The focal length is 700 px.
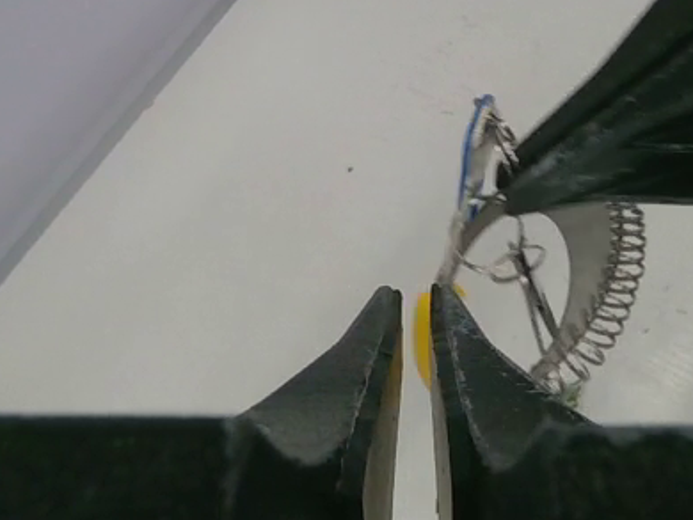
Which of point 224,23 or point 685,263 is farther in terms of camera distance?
point 224,23

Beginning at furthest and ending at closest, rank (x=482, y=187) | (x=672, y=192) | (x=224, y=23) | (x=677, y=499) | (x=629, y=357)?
(x=224, y=23)
(x=629, y=357)
(x=482, y=187)
(x=672, y=192)
(x=677, y=499)

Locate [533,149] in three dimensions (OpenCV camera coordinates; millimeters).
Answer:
(50, -29, 181)

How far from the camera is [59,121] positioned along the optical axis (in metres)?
0.68

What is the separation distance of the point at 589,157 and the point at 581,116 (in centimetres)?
1.1

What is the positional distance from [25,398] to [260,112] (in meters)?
0.32

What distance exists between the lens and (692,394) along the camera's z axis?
45.7cm

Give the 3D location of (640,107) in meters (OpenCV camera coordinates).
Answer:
(0.071, -0.037, 0.159)

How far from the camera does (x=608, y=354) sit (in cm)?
48.5

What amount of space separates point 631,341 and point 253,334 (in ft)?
0.96

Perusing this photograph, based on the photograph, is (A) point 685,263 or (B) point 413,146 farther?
(B) point 413,146

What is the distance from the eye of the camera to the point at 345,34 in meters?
0.68

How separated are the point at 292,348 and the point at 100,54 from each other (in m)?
0.35

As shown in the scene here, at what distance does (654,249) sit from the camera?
505mm

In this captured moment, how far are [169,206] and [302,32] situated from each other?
0.720ft

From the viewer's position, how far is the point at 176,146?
68.1 cm

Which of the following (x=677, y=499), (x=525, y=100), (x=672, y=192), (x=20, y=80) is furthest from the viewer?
(x=20, y=80)

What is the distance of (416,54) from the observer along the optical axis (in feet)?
2.12

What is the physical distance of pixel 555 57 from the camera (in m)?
0.60

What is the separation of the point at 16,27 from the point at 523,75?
0.44m

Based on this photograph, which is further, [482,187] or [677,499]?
[482,187]

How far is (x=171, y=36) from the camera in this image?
0.73m

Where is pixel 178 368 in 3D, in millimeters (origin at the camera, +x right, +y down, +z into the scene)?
(-133, 86, 582)
